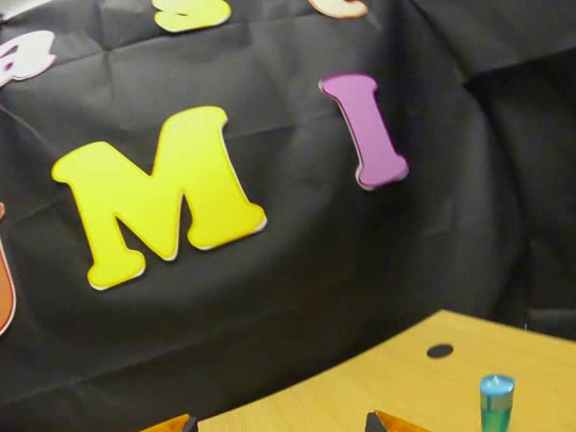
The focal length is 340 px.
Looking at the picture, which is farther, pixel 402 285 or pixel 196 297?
pixel 402 285

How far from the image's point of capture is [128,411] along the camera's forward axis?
0.496 m

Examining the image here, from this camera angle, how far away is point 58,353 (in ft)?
1.567

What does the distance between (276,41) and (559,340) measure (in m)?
0.910

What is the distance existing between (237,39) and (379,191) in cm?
50.8

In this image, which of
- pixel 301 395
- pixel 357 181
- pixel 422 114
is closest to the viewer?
pixel 301 395

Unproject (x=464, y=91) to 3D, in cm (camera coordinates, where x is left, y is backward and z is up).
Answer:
(-46.3, -76.3, 40.4)

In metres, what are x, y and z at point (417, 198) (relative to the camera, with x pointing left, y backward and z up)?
(-0.292, -0.728, 0.054)

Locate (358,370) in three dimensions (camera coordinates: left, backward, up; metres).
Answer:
(-0.140, -0.578, -0.334)

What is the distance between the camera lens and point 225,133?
2.065 feet

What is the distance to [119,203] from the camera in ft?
1.820

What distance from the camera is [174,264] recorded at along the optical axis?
564 mm

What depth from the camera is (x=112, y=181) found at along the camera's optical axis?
0.558 m

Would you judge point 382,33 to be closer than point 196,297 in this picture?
No

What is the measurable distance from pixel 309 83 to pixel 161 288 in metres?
0.562

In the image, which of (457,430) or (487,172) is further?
(487,172)

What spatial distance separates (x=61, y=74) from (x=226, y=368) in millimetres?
798

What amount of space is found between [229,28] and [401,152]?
51.7 centimetres

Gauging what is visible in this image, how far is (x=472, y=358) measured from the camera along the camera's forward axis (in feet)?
1.593

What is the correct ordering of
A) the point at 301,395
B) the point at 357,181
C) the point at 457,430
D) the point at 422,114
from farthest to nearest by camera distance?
the point at 422,114, the point at 357,181, the point at 301,395, the point at 457,430

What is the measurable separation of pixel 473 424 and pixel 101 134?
2.714 feet

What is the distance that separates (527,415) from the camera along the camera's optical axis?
28.8 centimetres

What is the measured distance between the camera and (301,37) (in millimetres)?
717
